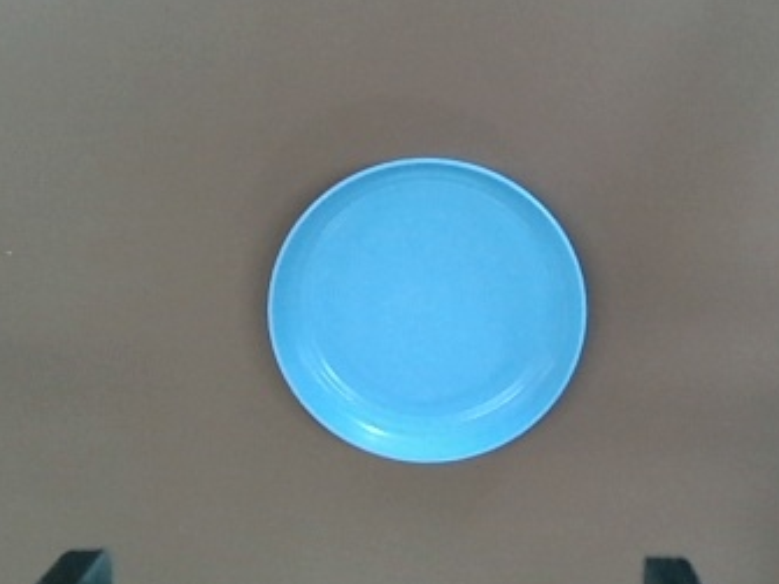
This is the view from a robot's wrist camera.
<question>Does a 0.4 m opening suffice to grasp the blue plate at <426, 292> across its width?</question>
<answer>yes</answer>
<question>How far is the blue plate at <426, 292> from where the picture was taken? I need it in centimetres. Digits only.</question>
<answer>58</answer>
